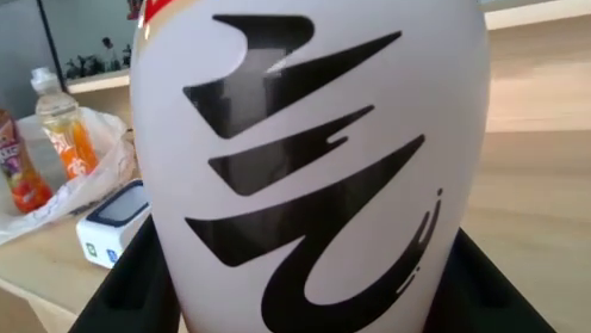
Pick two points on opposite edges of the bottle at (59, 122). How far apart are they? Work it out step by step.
Real size ≈ 6.6 cm
Endpoints: (44, 130), (80, 113)
Size in pixels = √((80 - 44)² + (130 - 113)²) = 40 px
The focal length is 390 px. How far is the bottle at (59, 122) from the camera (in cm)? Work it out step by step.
Distance = focal length × real size / size in pixels = 390 × 6.6 / 40 = 64.3 cm
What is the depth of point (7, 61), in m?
0.995
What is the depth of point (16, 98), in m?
1.040
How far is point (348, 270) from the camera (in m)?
0.069
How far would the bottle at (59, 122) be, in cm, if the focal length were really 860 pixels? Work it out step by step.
Distance = focal length × real size / size in pixels = 860 × 6.6 / 40 = 141.9 cm
